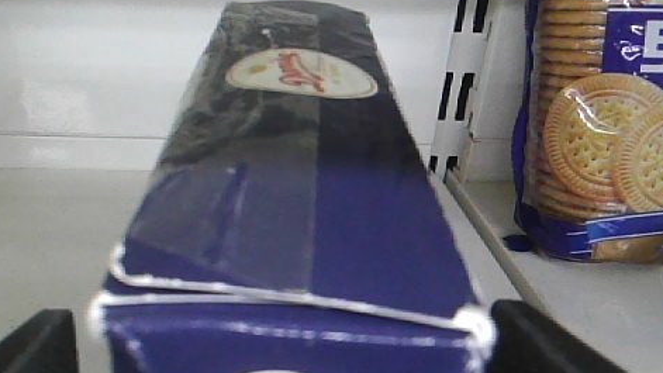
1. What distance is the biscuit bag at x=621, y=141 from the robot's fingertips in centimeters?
22.3 cm
